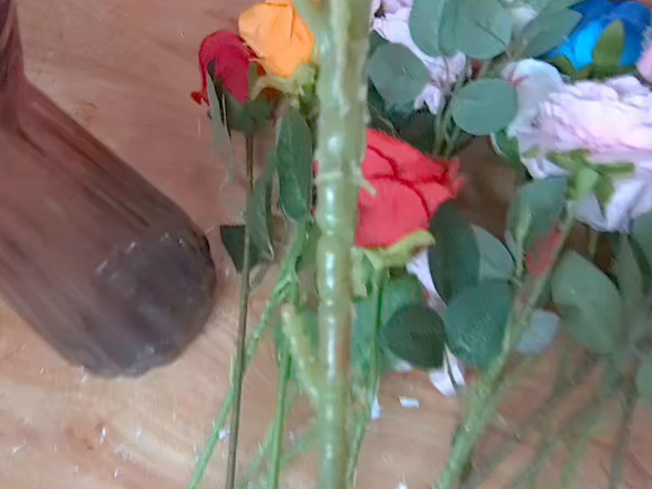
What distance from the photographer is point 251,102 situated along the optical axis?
37.6 cm

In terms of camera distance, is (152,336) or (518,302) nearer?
(518,302)

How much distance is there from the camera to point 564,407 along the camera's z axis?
0.313 m

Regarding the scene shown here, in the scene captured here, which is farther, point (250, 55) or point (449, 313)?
point (250, 55)

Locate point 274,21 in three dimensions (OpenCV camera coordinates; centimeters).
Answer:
(-3.2, -12.9, 36.0)

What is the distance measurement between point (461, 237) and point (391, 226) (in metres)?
0.038

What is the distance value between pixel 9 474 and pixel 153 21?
32.5 cm

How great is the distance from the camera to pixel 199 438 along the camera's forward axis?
0.338 meters

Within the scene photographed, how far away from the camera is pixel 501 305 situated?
283 millimetres

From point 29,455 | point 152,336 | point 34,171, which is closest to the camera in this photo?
point 34,171

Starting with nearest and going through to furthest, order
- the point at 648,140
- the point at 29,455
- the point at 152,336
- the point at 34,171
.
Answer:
the point at 34,171 < the point at 648,140 < the point at 152,336 < the point at 29,455

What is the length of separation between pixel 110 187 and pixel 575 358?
0.254 m

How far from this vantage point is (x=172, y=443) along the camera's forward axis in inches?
13.33

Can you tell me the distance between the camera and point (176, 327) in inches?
12.91

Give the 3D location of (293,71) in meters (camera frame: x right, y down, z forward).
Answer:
(-0.020, -0.100, 0.359)

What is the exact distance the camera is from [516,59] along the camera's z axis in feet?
1.154

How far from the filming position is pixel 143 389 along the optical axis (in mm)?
355

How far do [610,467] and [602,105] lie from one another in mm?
169

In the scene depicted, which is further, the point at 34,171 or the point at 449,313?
the point at 449,313

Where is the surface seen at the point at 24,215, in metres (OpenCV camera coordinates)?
(-0.115, -0.011, 0.226)

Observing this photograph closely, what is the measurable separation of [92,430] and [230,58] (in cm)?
23.2

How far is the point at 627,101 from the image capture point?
0.884 feet

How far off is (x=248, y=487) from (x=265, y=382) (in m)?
0.054
